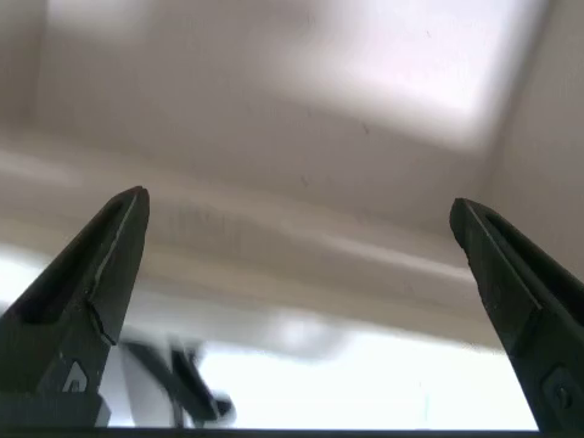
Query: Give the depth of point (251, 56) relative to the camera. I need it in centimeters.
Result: 26.7 centimeters
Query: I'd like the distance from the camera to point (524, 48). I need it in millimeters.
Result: 293 millimeters
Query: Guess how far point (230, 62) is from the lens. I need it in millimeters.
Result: 267 millimeters
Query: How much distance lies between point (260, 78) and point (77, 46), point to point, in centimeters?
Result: 12.0 centimeters
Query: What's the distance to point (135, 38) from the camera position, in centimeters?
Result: 25.2 centimeters
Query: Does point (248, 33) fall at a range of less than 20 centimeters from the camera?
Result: Nope
